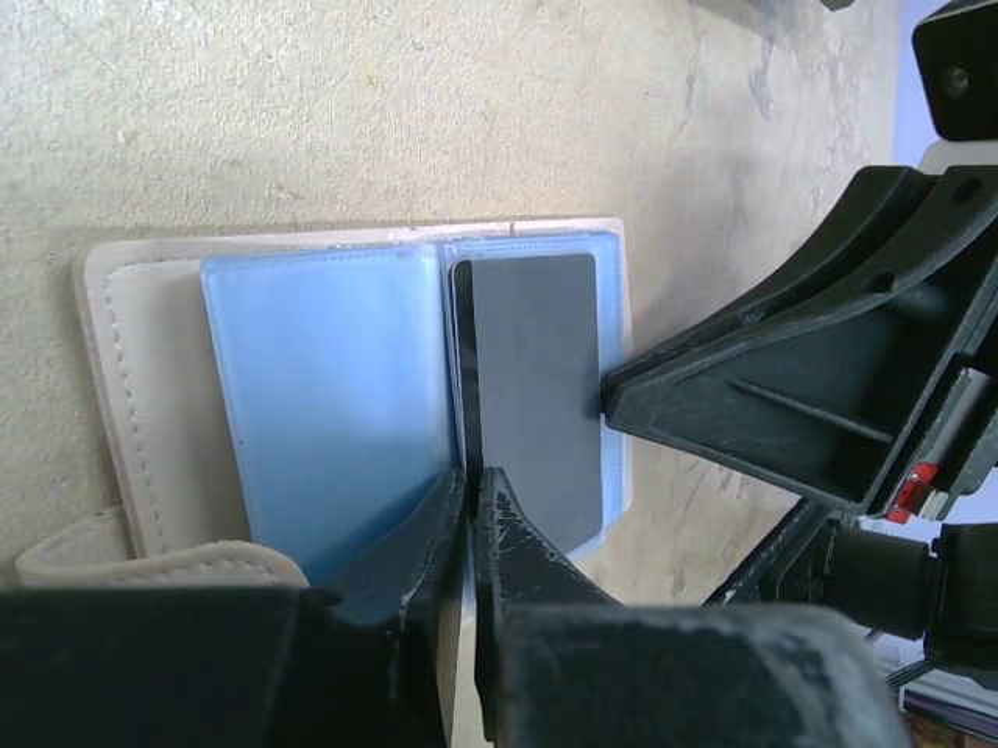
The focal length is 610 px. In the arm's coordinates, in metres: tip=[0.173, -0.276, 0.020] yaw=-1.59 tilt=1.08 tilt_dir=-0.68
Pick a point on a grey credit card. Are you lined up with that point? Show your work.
Grey credit card: at (524, 310)
Spot straight below the gripper: (444, 475)
Gap right in the image ≈ 0.021 m
Gap up in the image ≈ 0.042 m
Image right, in the arm's axes = (cos(yaw), sin(yaw)) = (cos(-1.59), sin(-1.59)) = (-0.019, -1.000)
Image up, in the arm's axes = (-sin(yaw), cos(yaw)) = (1.000, -0.019)
Move = gap right * image right + gap up * image up = 0.021 * (-0.019, -1.000) + 0.042 * (1.000, -0.019) = (0.042, -0.022) m
New position = tip + move = (0.173, -0.276) + (0.042, -0.022) = (0.215, -0.298) m
Length of the move = sqrt(0.042^2 + (-0.022)^2) = 0.047 m
Lined up (within 0.02 m)? 0.047 >= 0.02, so no
